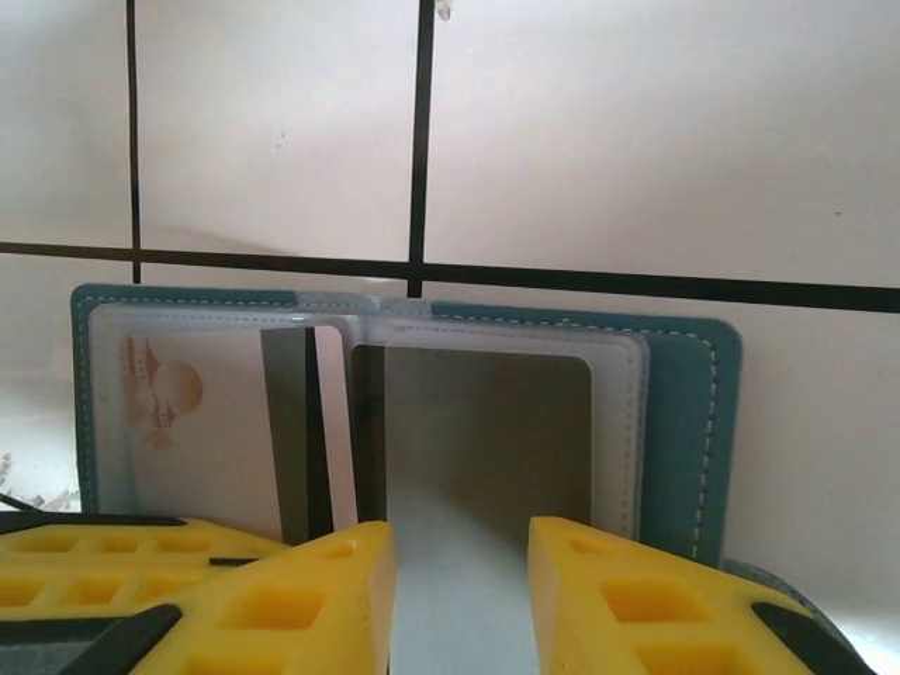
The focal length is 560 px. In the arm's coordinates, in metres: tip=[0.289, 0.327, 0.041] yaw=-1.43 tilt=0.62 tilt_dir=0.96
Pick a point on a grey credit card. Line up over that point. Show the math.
Grey credit card: pixel (477, 408)
Spot straight below the gripper: (506, 511)
Gap right in the image ≈ -0.005 m
Gap up in the image ≈ 0.020 m
Image right, in the arm's axes = (cos(yaw), sin(yaw)) = (cos(-1.43), sin(-1.43)) = (0.140, -0.990)
Image up, in the arm's axes = (-sin(yaw), cos(yaw)) = (0.990, 0.140)
Move = gap right × image right + gap up × image up = -0.005 × (0.140, -0.990) + 0.020 × (0.990, 0.140) = (0.019, 0.008) m
New position = tip + move = (0.289, 0.327) + (0.019, 0.008) = (0.308, 0.335) m
Length of the move = √(0.019² + 0.008²) = 0.021 m
Already lined up (within 0.02 m)? 0.021 ≥ 0.02, so no
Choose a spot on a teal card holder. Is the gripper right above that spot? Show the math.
Teal card holder: pixel (689, 422)
Spot straight below the gripper: (506, 511)
Gap right in the image ≈ 0.033 m
Gap up in the image ≈ 0.019 m
Image right, in the arm's axes = (cos(yaw), sin(yaw)) = (cos(-1.43), sin(-1.43)) = (0.140, -0.990)
Image up, in the arm's axes = (-sin(yaw), cos(yaw)) = (0.990, 0.140)
Move = gap right × image right + gap up × image up = 0.033 × (0.140, -0.990) + 0.019 × (0.990, 0.140) = (0.023, -0.030) m
New position = tip + move = (0.289, 0.327) + (0.023, -0.030) = (0.312, 0.297) m
Length of the move = √(0.023² + (-0.030)²) = 0.038 m
Lined up (within 0.02 m)? 0.038 ≥ 0.02, so no
